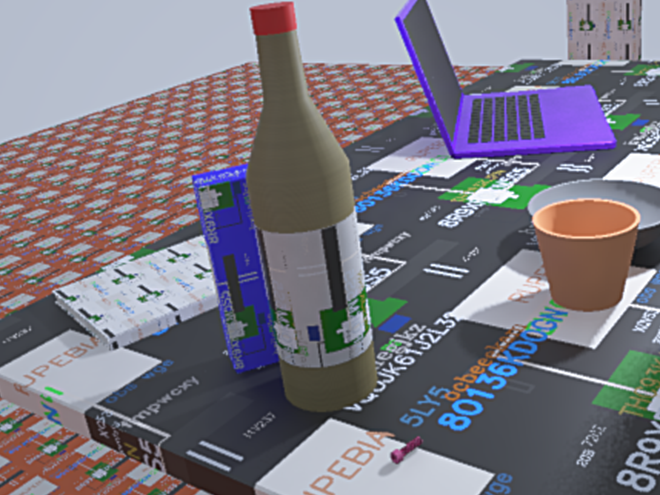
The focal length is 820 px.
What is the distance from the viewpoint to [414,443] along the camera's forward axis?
0.570 metres

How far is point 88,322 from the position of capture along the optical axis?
80.3 centimetres

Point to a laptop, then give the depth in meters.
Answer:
(499, 112), 1.306 meters

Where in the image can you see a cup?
[586, 260]

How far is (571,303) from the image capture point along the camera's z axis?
71.7cm

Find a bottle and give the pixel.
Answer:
(306, 231)

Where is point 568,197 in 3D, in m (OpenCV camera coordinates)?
(0.263, -0.055, 0.893)

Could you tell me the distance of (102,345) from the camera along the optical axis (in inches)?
30.90

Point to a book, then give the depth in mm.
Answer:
(142,294), 845 mm

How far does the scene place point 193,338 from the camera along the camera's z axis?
30.35 inches

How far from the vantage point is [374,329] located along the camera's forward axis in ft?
2.424

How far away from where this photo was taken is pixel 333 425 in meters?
0.615

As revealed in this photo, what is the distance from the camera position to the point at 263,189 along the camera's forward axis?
1.865 ft

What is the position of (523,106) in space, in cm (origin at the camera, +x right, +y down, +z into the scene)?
(31.7, -23.0, 132.1)
